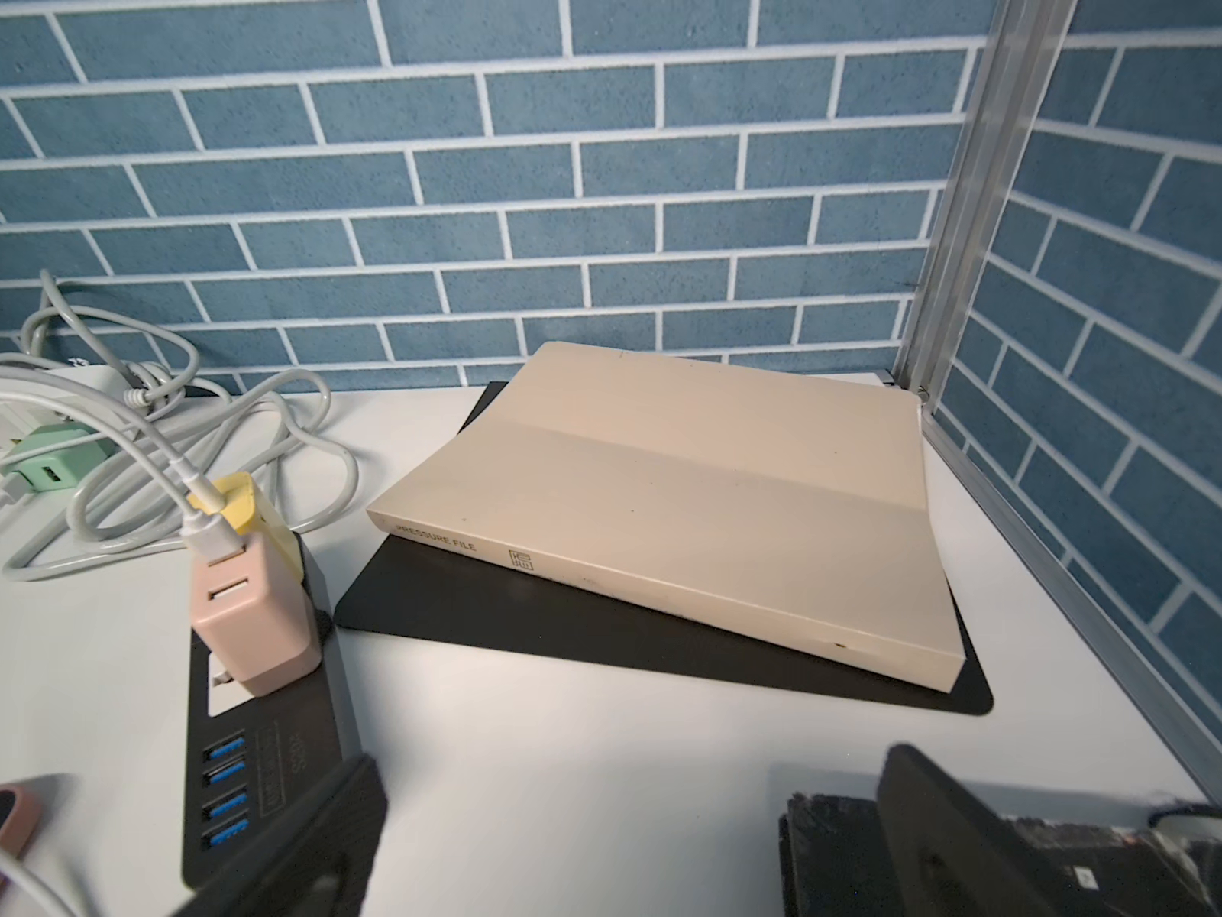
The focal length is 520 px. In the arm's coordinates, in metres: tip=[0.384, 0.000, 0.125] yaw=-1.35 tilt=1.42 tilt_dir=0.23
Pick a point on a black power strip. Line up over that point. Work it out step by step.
Black power strip: pixel (265, 762)
Going straight down, the gripper lands: below the image
Error right in the image ~ -0.125 m
Error up in the image ~ 0.041 m
Image right, in the arm's axes = (cos(yaw), sin(yaw)) = (cos(-1.35), sin(-1.35)) = (0.219, -0.976)
Image up, in the arm's axes = (-sin(yaw), cos(yaw)) = (0.976, 0.219)
Move = error right * image right + error up * image up = -0.125 * (0.219, -0.976) + 0.041 * (0.976, 0.219) = (0.013, 0.131) m
Goal = tip + move = (0.384, 0.000) + (0.013, 0.131) = (0.397, 0.131) m
Length of the move = sqrt(0.013**2 + 0.131**2) = 0.132 m
Lined up before the move (within 0.02 m)? 0.132 >= 0.02, so no
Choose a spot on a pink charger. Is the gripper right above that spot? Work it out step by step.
Pink charger: pixel (250, 620)
Going straight down, the gripper lands: below the image
Error right in the image ~ -0.132 m
Error up in the image ~ 0.071 m
Image right, in the arm's axes = (cos(yaw), sin(yaw)) = (cos(-1.35), sin(-1.35)) = (0.219, -0.976)
Image up, in the arm's axes = (-sin(yaw), cos(yaw)) = (0.976, 0.219)
Move = error right * image right + error up * image up = -0.132 * (0.219, -0.976) + 0.071 * (0.976, 0.219) = (0.040, 0.144) m
Goal = tip + move = (0.384, 0.000) + (0.040, 0.144) = (0.424, 0.144) m
Length of the move = sqrt(0.040**2 + 0.144**2) = 0.149 m
Lined up (within 0.02 m)? 0.149 >= 0.02, so no
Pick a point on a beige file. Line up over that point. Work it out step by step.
Beige file: pixel (670, 490)
Going straight down, the gripper lands: below the image
Error right in the image ~ 0.029 m
Error up in the image ~ 0.194 m
Image right, in the arm's axes = (cos(yaw), sin(yaw)) = (cos(-1.35), sin(-1.35)) = (0.219, -0.976)
Image up, in the arm's axes = (-sin(yaw), cos(yaw)) = (0.976, 0.219)
Move = error right * image right + error up * image up = 0.029 * (0.219, -0.976) + 0.194 * (0.976, 0.219) = (0.196, 0.014) m
Goal = tip + move = (0.384, 0.000) + (0.196, 0.014) = (0.580, 0.014) m
Length of the move = sqrt(0.196**2 + 0.014**2) = 0.196 m
Lined up before the move (within 0.02 m)? 0.196 >= 0.02, so no
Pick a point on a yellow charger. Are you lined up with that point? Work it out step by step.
Yellow charger: pixel (242, 502)
Going straight down, the gripper lands: below the image
Error right in the image ~ -0.159 m
Error up in the image ~ 0.120 m
Image right, in the arm's axes = (cos(yaw), sin(yaw)) = (cos(-1.35), sin(-1.35)) = (0.219, -0.976)
Image up, in the arm's axes = (-sin(yaw), cos(yaw)) = (0.976, 0.219)
Move = error right * image right + error up * image up = -0.159 * (0.219, -0.976) + 0.120 * (0.976, 0.219) = (0.082, 0.181) m
Goal = tip + move = (0.384, 0.000) + (0.082, 0.181) = (0.466, 0.181) m
Length of the move = sqrt(0.082**2 + 0.181**2) = 0.199 m
Lined up (within 0.02 m)? 0.199 >= 0.02, so no
